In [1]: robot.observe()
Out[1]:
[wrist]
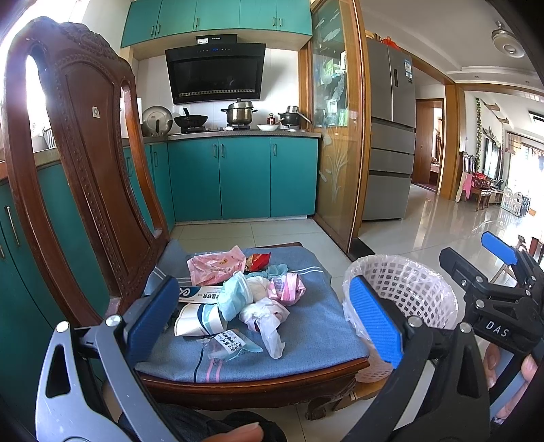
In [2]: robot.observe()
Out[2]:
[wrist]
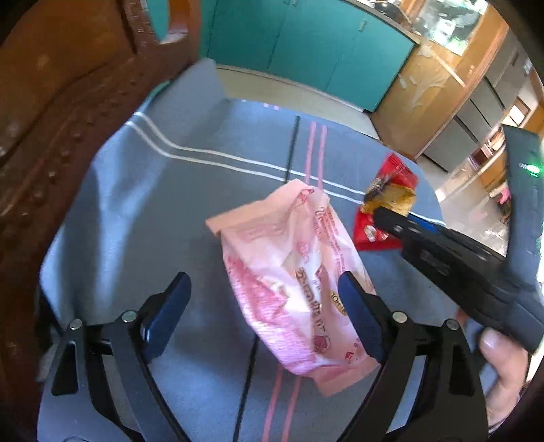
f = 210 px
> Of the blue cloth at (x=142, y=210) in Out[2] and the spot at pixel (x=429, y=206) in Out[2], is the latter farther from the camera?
yes
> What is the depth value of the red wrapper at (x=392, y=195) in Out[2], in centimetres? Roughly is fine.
~16 centimeters
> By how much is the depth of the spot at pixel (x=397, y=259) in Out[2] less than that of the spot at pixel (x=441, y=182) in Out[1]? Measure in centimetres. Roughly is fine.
281 centimeters
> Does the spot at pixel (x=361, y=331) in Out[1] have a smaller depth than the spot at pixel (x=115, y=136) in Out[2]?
no
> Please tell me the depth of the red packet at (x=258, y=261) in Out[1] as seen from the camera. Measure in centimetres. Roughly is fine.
~48 centimeters
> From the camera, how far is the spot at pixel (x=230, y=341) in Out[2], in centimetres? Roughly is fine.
~12 centimeters
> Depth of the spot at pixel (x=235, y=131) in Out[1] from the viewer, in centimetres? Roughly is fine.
~155 centimeters
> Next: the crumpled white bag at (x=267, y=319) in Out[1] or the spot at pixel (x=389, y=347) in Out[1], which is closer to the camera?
the spot at pixel (x=389, y=347) in Out[1]
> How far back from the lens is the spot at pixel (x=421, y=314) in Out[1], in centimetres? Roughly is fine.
~38 centimeters
